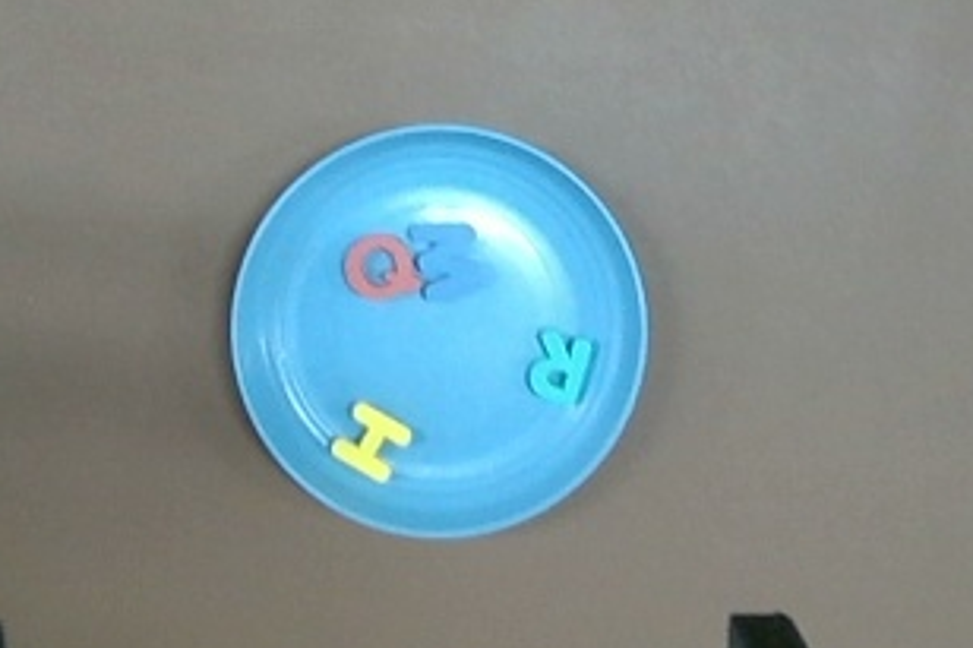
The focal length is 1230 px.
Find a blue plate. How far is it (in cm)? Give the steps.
Position in the image: (440, 311)
Opposite edges: (232, 331), (646, 331)
Size in the image = 646 - 232 = 414 px
Real size ≈ 19.7 cm
Depth = focal length · real size / size in the image = 1230 · 19.7 / 414 = 58.5 cm
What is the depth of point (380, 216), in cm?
59.6
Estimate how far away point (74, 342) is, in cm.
60.1
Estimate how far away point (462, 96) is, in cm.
59.8
